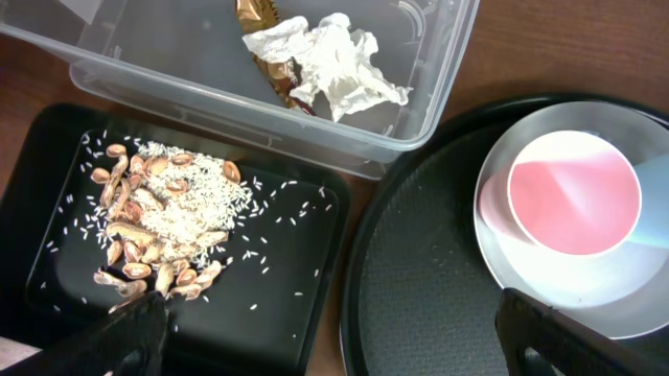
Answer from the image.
**Between the spot at pixel column 499, row 189 and the spot at pixel column 121, row 84, what's closest to the camera?**
The spot at pixel column 499, row 189

**How much distance separates the camera from the napkin at column 340, row 63? Round it. Write numbers in words.**
Eleven inches

**Please report the distance between the lens and the spot at pixel column 134, row 238. Round it. Write numbers in words.**
Eleven inches

**So how far is the black rectangular tray at column 283, row 282 from the spot at pixel column 121, row 84? Round it. Write numbers in words.**
Eight inches

**how far is the spot at pixel column 134, row 238 from the napkin at column 340, row 63 in real life
Round it. Write numbers in words.**
Nine inches

**How far does the camera sit from the black rectangular tray at column 283, row 282? Round it. Write numbers in words.**
Eleven inches

**I want to know how far the spot at pixel column 281, row 352 is from the spot at pixel column 456, row 218. Round it. Write numbers in words.**
Seven inches

**Length of the straight line joining the spot at pixel column 652, row 141 and the spot at pixel column 499, row 189? Round it. Write numbers in words.**
Six inches

